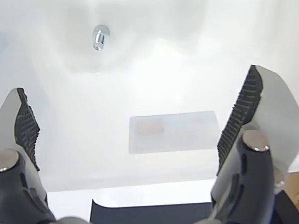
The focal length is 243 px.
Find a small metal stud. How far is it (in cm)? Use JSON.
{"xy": [100, 36], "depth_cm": 18.3}
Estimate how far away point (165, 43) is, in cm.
19.6
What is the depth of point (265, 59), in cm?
20.9
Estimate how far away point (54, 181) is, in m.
0.152
